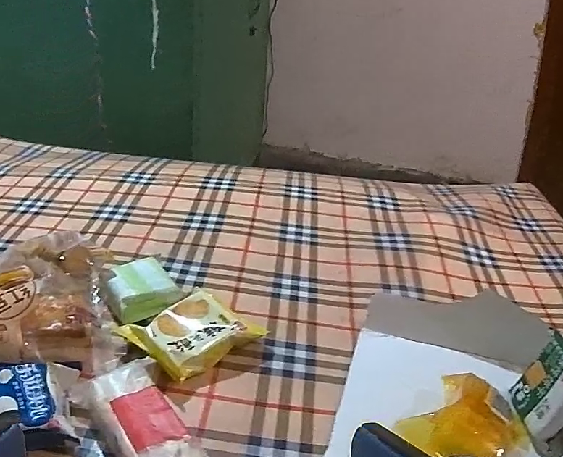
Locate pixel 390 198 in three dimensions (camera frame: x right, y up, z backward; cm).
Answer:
(13.3, 3.9, -65.0)

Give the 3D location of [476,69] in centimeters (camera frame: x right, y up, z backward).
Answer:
(61.3, 49.6, -154.3)

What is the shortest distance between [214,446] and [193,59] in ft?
2.19

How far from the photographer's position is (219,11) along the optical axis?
0.90 metres

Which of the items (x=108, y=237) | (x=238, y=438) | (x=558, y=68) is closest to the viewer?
(x=238, y=438)

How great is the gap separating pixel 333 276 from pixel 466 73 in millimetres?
1304

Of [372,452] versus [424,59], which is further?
[424,59]

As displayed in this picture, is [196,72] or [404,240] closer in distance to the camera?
[404,240]

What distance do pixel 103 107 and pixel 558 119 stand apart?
1.41 meters

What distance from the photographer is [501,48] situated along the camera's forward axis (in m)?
1.50

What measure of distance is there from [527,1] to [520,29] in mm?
95

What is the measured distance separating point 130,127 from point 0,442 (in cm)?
82.1

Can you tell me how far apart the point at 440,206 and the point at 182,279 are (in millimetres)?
344

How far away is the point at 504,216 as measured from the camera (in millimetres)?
641

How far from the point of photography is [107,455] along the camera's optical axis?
275 mm

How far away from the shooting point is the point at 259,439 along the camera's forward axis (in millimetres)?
302

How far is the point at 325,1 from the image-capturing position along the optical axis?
1489 millimetres

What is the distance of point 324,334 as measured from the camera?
40.7 cm

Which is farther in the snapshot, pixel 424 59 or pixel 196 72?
pixel 424 59

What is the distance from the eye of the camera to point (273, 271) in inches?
18.91

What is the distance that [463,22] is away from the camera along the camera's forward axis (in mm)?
1481

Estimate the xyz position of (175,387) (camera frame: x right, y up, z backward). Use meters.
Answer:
(-0.068, -0.104, -0.334)

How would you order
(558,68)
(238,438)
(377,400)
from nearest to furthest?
1. (238,438)
2. (377,400)
3. (558,68)
